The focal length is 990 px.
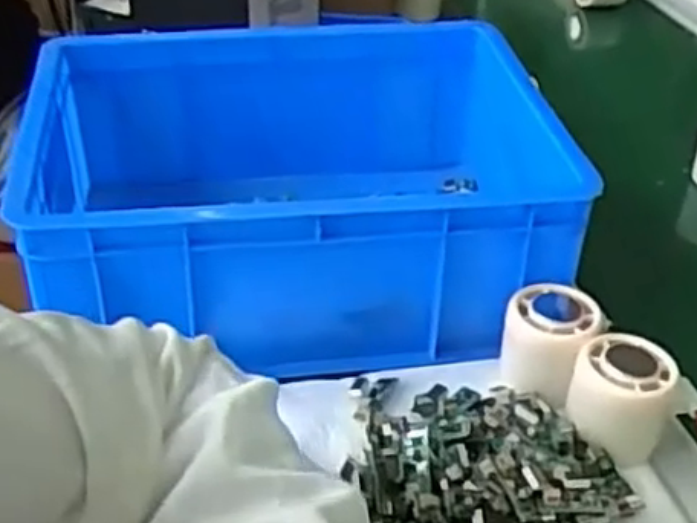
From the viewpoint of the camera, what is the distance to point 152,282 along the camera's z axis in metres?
0.562

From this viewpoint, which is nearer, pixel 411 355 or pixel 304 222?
pixel 304 222

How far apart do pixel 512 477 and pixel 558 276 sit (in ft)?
0.513

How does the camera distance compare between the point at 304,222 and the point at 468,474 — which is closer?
the point at 468,474

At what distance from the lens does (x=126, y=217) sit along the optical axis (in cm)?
52.6

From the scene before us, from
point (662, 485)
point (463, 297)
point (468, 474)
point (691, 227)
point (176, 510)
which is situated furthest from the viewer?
point (691, 227)

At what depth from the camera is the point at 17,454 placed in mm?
325

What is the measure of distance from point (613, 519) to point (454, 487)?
8.1 cm

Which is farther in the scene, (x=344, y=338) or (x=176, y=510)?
(x=344, y=338)

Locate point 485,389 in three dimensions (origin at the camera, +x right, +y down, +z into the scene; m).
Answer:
(0.079, 0.074, 0.566)

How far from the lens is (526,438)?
0.509 metres

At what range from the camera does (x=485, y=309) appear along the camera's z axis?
603mm

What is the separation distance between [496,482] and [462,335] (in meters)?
0.143

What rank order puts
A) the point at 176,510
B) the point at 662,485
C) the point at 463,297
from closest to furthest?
the point at 176,510 → the point at 662,485 → the point at 463,297

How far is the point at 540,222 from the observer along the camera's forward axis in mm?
569

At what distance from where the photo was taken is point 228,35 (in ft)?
2.423

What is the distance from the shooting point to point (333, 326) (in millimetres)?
604

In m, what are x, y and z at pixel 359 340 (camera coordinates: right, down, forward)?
(0.007, 0.049, 0.614)

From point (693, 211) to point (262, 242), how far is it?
490mm

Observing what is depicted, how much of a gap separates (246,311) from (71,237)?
112 millimetres

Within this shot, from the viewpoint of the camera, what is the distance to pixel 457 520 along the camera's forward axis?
0.469m

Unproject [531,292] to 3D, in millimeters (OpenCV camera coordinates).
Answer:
(109, 19, 587)

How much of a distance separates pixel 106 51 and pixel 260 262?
0.844 ft
